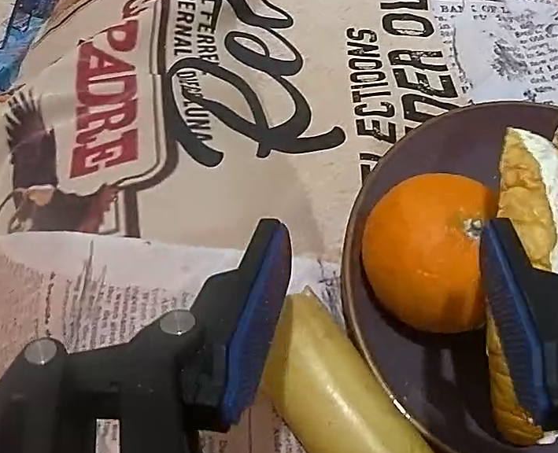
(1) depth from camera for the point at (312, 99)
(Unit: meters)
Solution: It's 0.287 meters away.
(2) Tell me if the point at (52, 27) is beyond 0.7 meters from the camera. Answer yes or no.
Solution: no
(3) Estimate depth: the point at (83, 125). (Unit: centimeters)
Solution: It's about 25.3 centimeters away.
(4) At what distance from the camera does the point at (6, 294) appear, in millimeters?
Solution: It's about 205 millimeters away.
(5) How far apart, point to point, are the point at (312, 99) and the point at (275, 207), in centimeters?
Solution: roughly 9.5 centimeters
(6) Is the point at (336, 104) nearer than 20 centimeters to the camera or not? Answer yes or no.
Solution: no
